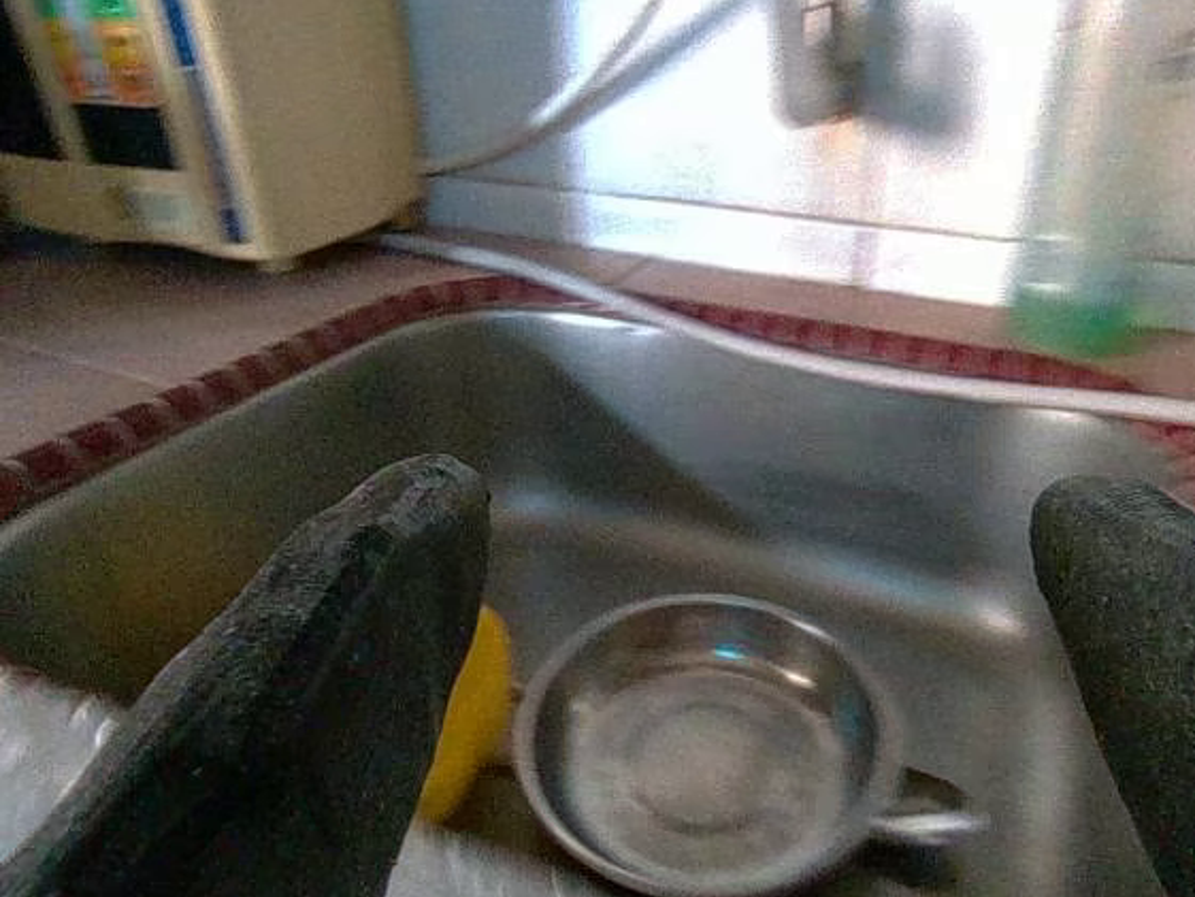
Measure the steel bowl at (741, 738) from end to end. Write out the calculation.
Real size ~ 15.8 cm
Edge pixels: (532, 804), (883, 694)
Size in pixels = sqrt((883 - 532)**2 + (804 - 694)**2) = 368 px
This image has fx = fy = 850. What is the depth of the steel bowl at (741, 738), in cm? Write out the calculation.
Depth = focal length * real size / size in pixels = 850 * 15.8 / 368 = 36.5 cm
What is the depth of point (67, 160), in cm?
47.0
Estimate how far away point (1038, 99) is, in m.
0.423
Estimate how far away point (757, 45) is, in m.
0.463
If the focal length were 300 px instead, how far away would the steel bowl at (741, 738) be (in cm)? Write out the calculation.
Depth = focal length * real size / size in pixels = 300 * 15.8 / 368 = 12.9 cm
